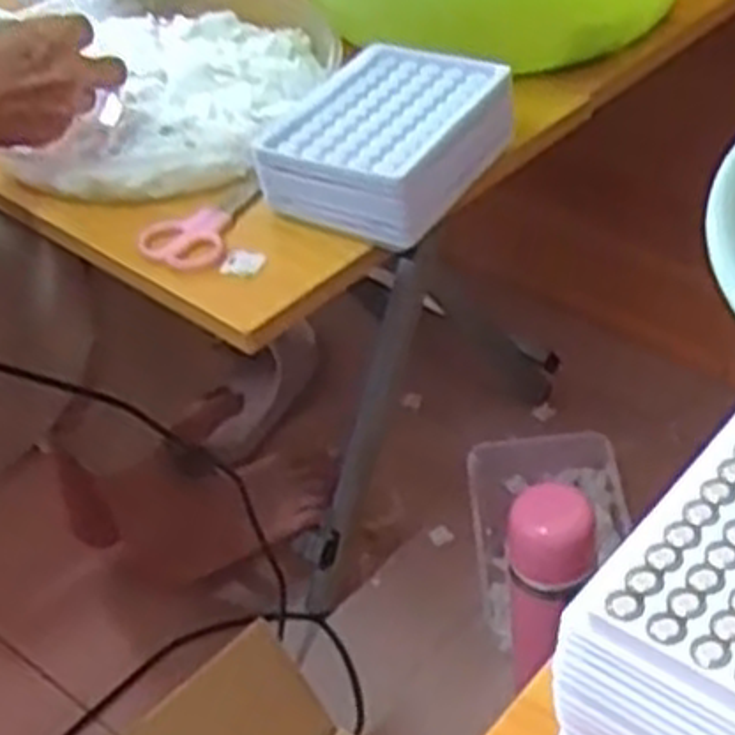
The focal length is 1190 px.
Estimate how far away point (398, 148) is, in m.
0.659
